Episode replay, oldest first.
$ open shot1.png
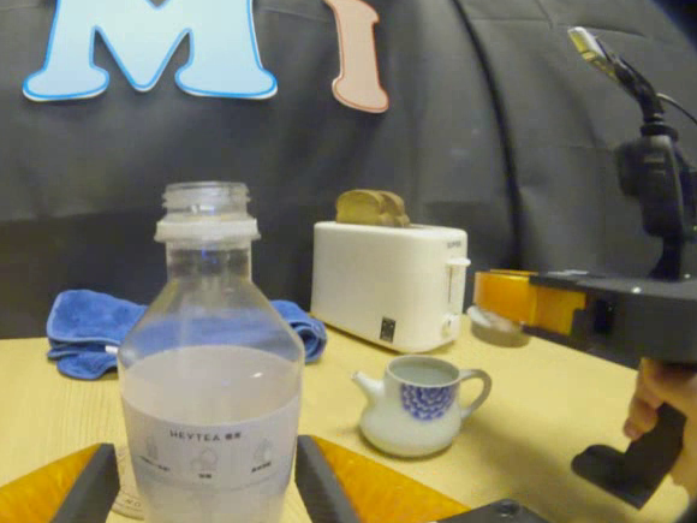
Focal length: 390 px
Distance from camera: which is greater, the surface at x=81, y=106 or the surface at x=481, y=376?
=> the surface at x=81, y=106
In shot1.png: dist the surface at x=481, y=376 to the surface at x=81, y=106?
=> ~22.7 inches
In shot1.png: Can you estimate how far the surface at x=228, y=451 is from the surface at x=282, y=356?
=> ~1.4 inches
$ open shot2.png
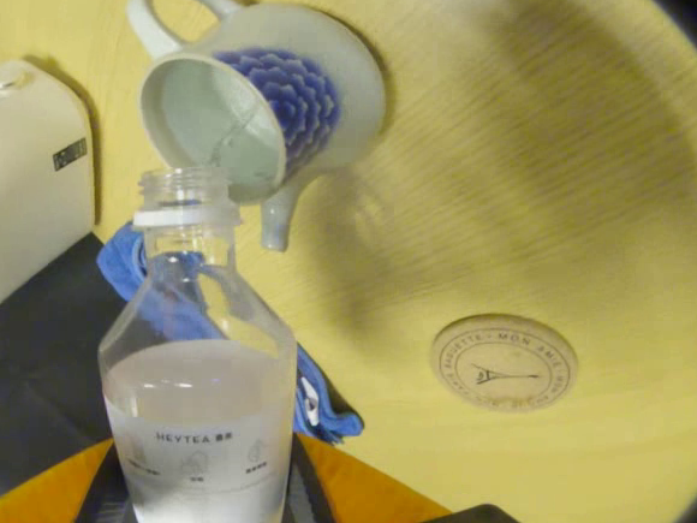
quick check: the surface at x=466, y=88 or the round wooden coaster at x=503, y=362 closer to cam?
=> the surface at x=466, y=88
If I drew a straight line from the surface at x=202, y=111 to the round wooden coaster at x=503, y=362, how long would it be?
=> ~9.2 inches
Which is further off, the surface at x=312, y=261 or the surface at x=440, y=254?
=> the surface at x=312, y=261
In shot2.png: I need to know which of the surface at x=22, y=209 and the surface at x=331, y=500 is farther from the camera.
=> the surface at x=22, y=209
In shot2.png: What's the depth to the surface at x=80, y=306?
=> ~13.6 inches
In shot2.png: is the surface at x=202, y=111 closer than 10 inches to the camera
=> yes
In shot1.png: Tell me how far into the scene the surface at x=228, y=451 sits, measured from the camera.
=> ~3.8 inches
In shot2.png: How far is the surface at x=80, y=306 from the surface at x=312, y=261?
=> ~11.3 inches
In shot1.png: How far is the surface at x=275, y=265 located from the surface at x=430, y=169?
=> ~15.7 inches
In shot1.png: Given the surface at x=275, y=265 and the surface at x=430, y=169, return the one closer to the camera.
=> the surface at x=275, y=265
